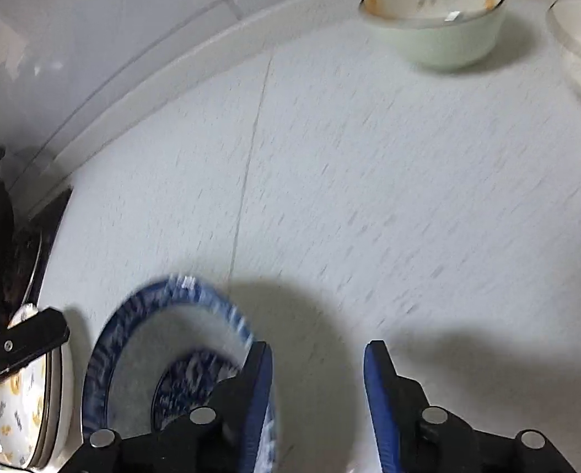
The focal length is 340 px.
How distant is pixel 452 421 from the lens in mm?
68

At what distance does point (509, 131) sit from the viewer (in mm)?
172

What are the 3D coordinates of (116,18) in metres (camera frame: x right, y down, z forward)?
(-0.221, -0.276, 0.316)

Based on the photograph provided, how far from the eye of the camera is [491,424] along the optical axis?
0.376 feet

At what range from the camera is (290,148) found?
259 millimetres

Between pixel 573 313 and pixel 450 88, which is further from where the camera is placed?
pixel 450 88

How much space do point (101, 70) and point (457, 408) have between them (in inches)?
21.46

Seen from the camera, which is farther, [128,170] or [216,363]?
[128,170]

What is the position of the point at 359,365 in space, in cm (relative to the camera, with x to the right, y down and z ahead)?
(3.5, 6.6, 16.1)

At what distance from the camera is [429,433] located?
0.07 meters

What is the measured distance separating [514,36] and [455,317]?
0.24 meters

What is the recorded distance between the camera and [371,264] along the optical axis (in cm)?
18.2

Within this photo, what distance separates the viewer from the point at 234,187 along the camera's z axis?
0.889 ft

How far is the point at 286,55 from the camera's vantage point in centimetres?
33.5

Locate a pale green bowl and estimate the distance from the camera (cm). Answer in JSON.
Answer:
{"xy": [437, 26], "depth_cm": 16.7}

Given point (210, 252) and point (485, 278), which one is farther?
point (210, 252)

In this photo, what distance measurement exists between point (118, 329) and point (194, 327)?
2.21 inches

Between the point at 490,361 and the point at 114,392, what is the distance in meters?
0.22
